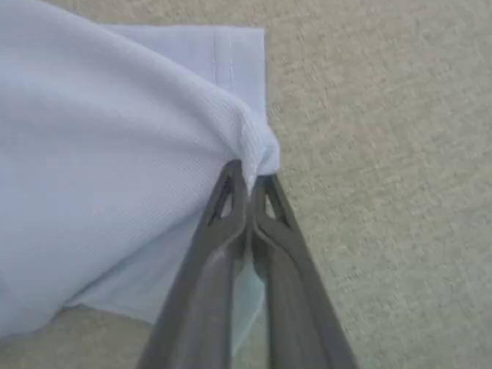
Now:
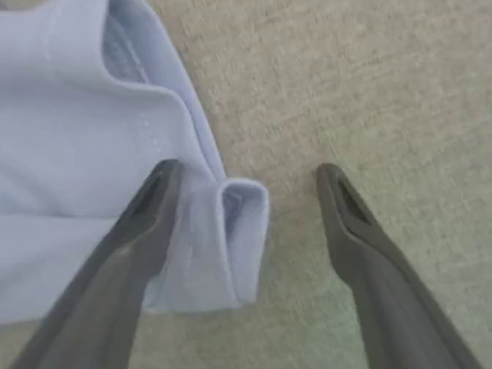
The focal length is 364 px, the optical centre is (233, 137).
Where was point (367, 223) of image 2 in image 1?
on the gripper
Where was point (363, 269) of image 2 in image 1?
on the gripper
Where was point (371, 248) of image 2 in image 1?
on the gripper
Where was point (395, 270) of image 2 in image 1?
on the gripper
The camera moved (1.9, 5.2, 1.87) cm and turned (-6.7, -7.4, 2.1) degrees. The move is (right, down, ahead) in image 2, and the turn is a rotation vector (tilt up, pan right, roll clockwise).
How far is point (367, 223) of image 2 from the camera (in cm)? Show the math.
Same point in image 1: it moves with the camera, so can't triangulate
Estimated depth ≈ 8.1 cm
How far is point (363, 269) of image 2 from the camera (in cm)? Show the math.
Same point in image 1: it moves with the camera, so can't triangulate
Estimated depth ≈ 7.3 cm
